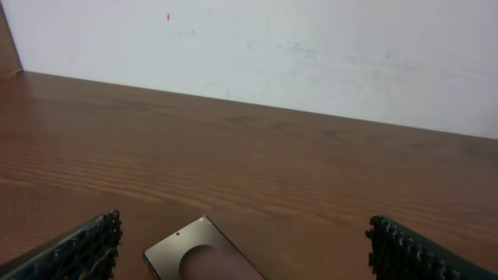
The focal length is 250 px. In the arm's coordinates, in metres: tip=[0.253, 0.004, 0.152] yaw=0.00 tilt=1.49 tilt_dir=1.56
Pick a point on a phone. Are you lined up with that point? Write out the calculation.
Phone: pixel (196, 255)
Where the gripper would land if lowered straight down: below the picture
Offset right in the picture ≈ -0.032 m
Offset up in the picture ≈ 0.093 m
Picture right, in the arm's axes = (cos(yaw), sin(yaw)) = (cos(0.00), sin(0.00)) = (1.000, 0.000)
Picture up, in the arm's axes = (-sin(yaw), cos(yaw)) = (0.000, 1.000)
Move = offset right × picture right + offset up × picture up = -0.032 × (1.000, 0.000) + 0.093 × (0.000, 1.000) = (-0.032, 0.093) m
Target = tip + move = (0.253, 0.004) + (-0.032, 0.093) = (0.221, 0.097) m
Length of the move = √((-0.032)² + 0.093²) = 0.098 m
Lined up (within 0.02 m)? 0.098 ≥ 0.02, so no
